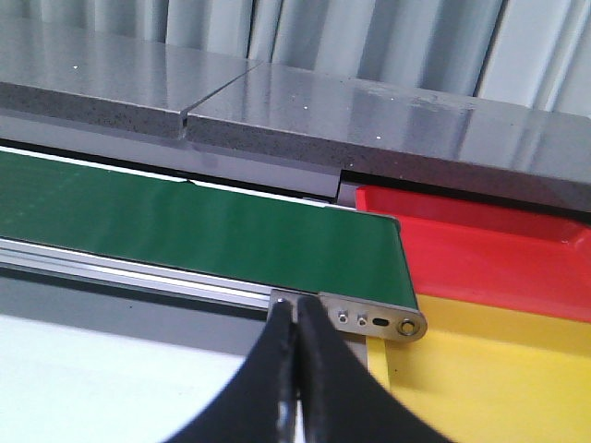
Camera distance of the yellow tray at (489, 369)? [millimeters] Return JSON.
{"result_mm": 377}
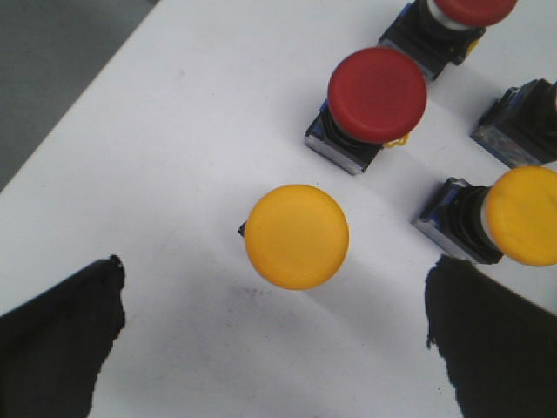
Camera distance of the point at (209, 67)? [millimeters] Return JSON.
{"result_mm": 237}
